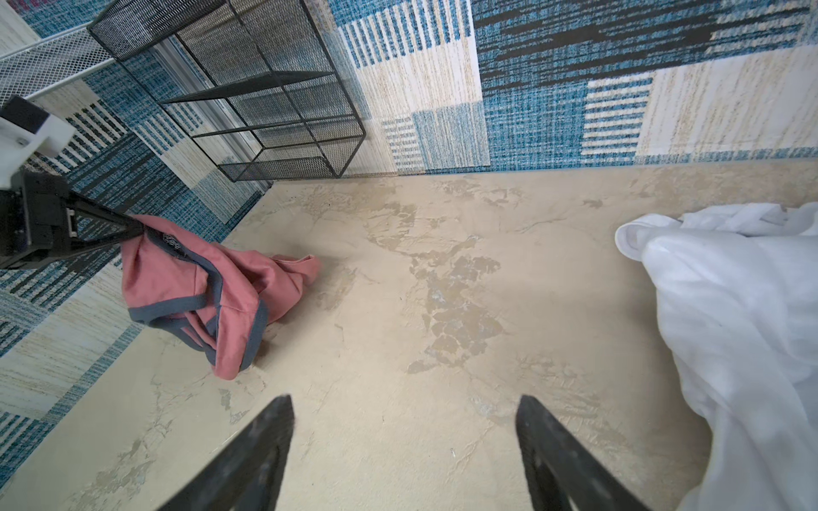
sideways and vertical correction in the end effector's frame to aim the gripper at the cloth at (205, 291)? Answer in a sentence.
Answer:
You'd move 24.0 cm left and 11.3 cm down.
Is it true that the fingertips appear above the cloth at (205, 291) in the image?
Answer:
No.
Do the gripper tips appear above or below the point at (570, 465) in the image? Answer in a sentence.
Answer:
The gripper tips appear above the point at (570, 465) in the image.
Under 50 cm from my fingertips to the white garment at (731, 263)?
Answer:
Yes.
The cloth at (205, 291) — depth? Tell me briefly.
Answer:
Around 35.4 cm.
